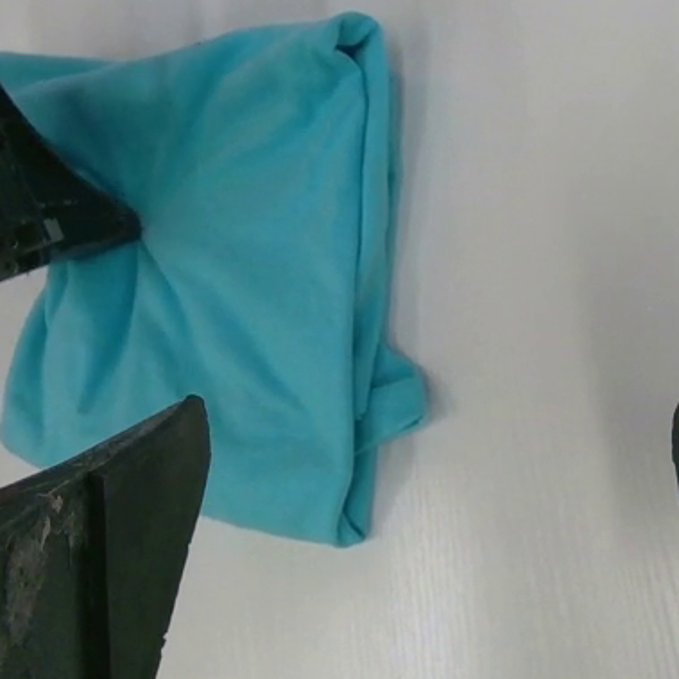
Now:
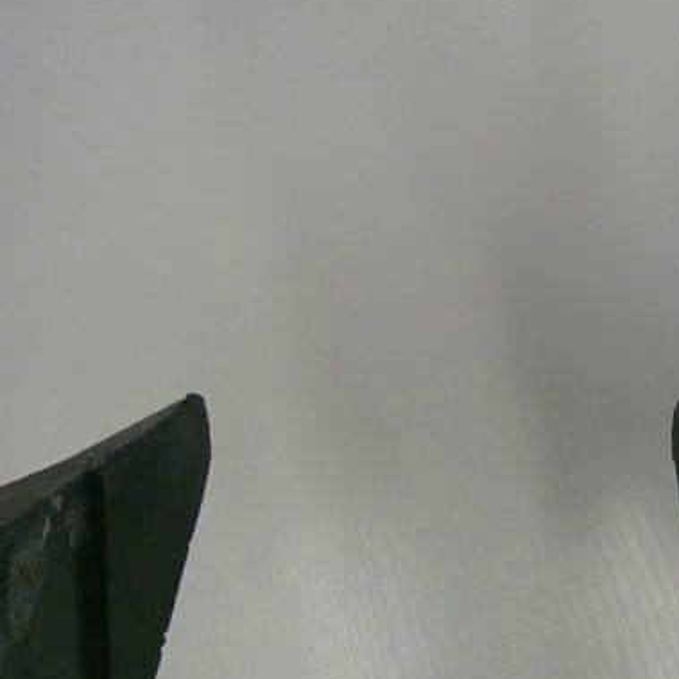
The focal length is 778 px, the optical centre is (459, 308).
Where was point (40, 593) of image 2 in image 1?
on the gripper
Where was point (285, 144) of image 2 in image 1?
[438, 96]
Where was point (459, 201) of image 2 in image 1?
[607, 171]
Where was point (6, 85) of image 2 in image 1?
[173, 12]
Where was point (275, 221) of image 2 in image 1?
[419, 170]
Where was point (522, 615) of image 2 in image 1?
[619, 580]
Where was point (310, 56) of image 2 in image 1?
[473, 12]
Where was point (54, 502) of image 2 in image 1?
on the gripper
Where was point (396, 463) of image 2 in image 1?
[512, 417]
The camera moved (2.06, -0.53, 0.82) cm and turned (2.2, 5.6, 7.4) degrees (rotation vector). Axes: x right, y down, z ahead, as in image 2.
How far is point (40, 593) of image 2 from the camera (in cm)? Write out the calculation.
In image 1: it moves with the camera, so can't triangulate
Estimated depth ≈ 8.7 cm
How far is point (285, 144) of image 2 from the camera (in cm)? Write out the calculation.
In image 1: (438, 96)
Lens distortion: small
Without the rotation = (438, 96) rotated by (-2.2, -5.6, -7.4) degrees = (337, 135)
Parallax in x = 337 − 285 = 52 px
Pixels from centre = 337 − 459 = -122 px
Depth = (focal length × move right − pixels from centre × move ahead) ÷ parallax = (778 × 2.06 − (-122) × 0.82) ÷ 52 = (1602.68 − (-100.04)) ÷ 52 = 1702.72 ÷ 52 = 32.7 cm
